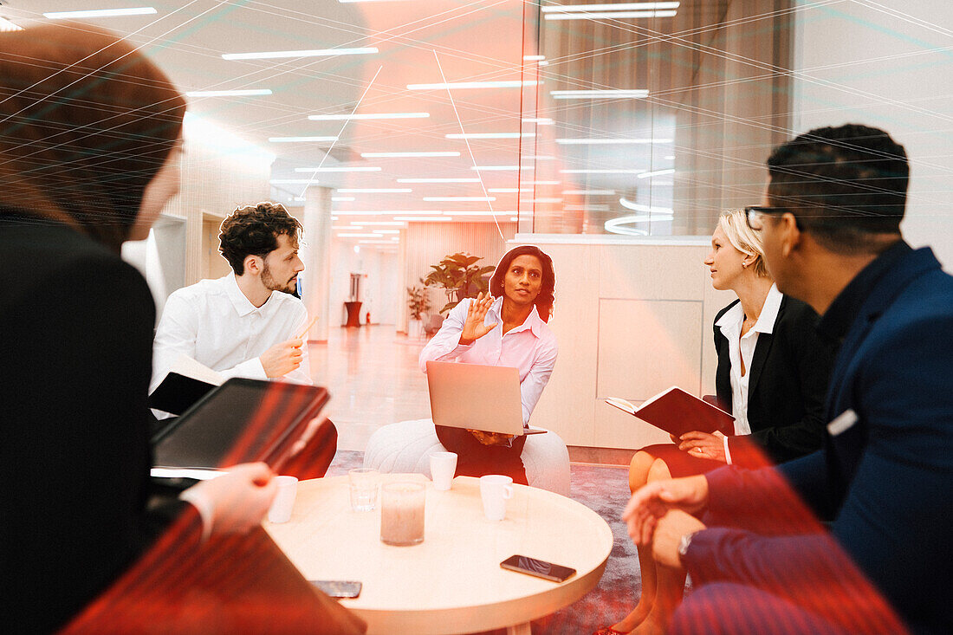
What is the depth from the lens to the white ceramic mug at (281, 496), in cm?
120.5
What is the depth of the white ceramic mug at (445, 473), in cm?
145.1
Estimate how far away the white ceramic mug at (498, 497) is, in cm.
125.0
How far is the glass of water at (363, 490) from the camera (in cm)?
129.2
